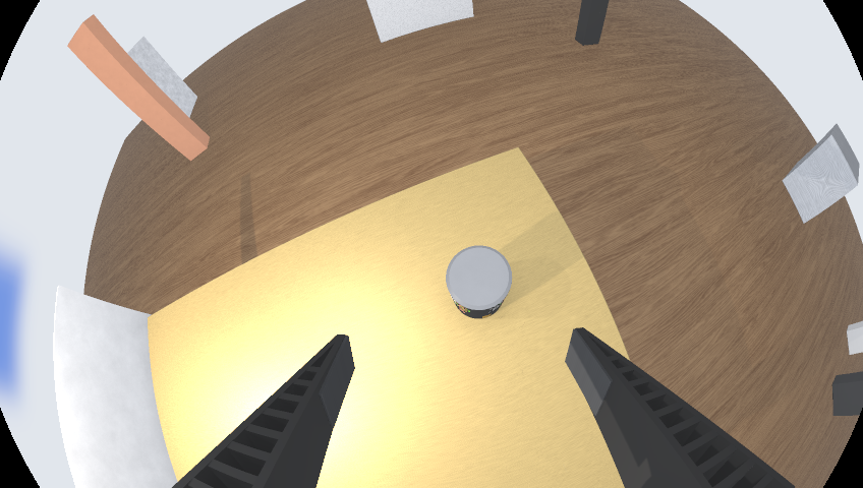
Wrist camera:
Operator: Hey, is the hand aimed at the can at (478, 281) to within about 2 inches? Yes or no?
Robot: no
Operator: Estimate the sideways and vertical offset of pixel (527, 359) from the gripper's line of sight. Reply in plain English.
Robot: Go 4.7 inches to the right and 7.4 inches down.
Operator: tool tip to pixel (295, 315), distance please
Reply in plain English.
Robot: I'd put it at 16.6 inches.
